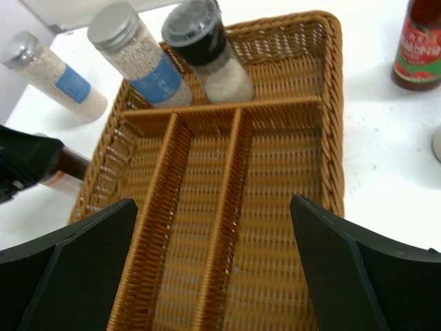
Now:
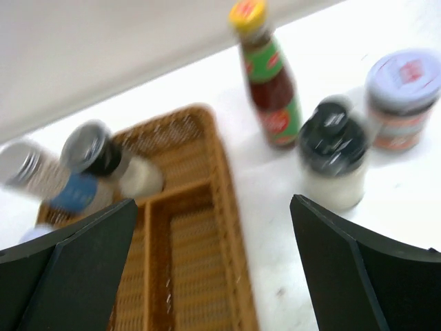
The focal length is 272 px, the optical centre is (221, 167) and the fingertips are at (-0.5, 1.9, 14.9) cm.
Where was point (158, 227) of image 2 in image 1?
[241, 139]
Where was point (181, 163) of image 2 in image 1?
[277, 79]
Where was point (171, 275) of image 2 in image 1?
[242, 192]
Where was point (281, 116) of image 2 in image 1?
[438, 41]
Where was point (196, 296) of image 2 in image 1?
[267, 220]
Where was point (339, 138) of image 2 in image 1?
out of view
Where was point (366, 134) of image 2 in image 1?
out of view
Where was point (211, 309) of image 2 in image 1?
[281, 238]
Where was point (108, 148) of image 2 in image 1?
[217, 31]
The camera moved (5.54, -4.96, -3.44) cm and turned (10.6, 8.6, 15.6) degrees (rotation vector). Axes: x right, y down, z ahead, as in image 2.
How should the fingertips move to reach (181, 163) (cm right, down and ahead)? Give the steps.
Same point in image 1: (277, 79)
Lens distortion: small
Corrected for the turn = (277, 79) rotated by (-10.6, -8.6, -15.6) degrees = (217, 127)
Parallax in x = 217 - 181 = 36 px
Pixels from centre = 217 - 221 = -4 px
Depth = (focal length · move right - pixels from centre · move ahead) / parallax = (272 · 5.54 - (-4) · (-3.44)) / 36 = (1506.88 - 13.76) / 36 = 1493.12 / 36 = 41.5 cm
Right of the camera = (x - centre x) · depth / focal length = (181 - 221) · 41.5 / 272 = -6.1 cm
Down from the camera = (y - centre y) · depth / focal length = (163 - 167) · 41.5 / 272 = -0.6 cm
From the fingertips = (right, down, depth) - fingertips = (-6.1, -0.6, 41.5) - (-0.5, 1.9, 14.9) = (-5.6, -2.5, 26.6) cm
Between the fingers? no
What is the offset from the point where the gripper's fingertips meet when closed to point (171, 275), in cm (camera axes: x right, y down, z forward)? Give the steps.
Same point in image 1: (242, 192)
Lens distortion: small
Corrected for the turn = (242, 192) rotated by (-10.6, -8.6, -15.6) degrees = (215, 242)
Parallax in x = 215 - 171 = 44 px
Pixels from centre = 215 - 221 = -6 px
Depth = (focal length · move right - pixels from centre · move ahead) / parallax = (272 · 5.54 - (-6) · (-3.44)) / 44 = (1506.88 - 20.64) / 44 = 1486.24 / 44 = 33.8 cm
Right of the camera = (x - centre x) · depth / focal length = (171 - 221) · 33.8 / 272 = -6.2 cm
Down from the camera = (y - centre y) · depth / focal length = (275 - 167) · 33.8 / 272 = 13.4 cm
From the fingertips = (right, down, depth) - fingertips = (-6.2, 13.4, 33.8) - (-0.5, 1.9, 14.9) = (-5.7, 11.5, 18.9) cm
Between the fingers? no
